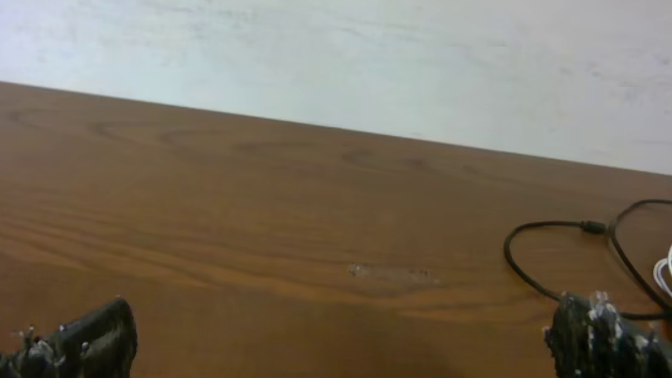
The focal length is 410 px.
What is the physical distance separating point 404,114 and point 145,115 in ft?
1.217

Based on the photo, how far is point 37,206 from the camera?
38.3 centimetres

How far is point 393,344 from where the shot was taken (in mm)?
295

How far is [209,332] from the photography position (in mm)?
288

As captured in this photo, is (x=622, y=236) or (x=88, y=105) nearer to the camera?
(x=622, y=236)

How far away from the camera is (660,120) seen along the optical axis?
0.581 meters

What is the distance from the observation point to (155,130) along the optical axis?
0.544 m

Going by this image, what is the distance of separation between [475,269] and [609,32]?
1.284 feet

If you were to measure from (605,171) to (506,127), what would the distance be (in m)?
0.162

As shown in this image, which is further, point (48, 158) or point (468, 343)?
point (48, 158)

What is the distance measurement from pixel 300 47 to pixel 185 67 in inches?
6.77

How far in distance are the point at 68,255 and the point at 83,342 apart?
30.9 centimetres

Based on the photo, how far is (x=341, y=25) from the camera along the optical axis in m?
0.550

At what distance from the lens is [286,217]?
1.358ft

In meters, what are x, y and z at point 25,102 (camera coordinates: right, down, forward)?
(-0.437, -0.122, 0.573)

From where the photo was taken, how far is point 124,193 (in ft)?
1.366

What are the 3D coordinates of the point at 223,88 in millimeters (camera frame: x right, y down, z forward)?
(-166, -148, 606)

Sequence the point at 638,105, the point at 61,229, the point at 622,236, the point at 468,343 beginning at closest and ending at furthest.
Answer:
1. the point at 468,343
2. the point at 61,229
3. the point at 622,236
4. the point at 638,105

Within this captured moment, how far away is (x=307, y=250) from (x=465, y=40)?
369mm

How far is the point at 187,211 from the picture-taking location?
0.403 meters

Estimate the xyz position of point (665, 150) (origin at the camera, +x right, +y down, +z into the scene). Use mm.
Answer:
(492, -57, 603)

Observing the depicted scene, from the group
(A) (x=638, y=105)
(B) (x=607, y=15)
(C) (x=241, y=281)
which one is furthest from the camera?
(A) (x=638, y=105)

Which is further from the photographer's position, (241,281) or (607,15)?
(607,15)
